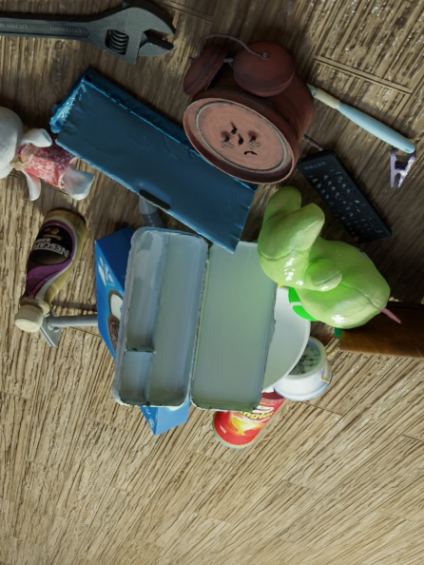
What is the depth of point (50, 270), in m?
1.07
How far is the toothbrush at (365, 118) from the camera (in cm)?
86.8
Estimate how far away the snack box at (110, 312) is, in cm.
116.9
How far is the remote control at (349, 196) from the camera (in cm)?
96.8
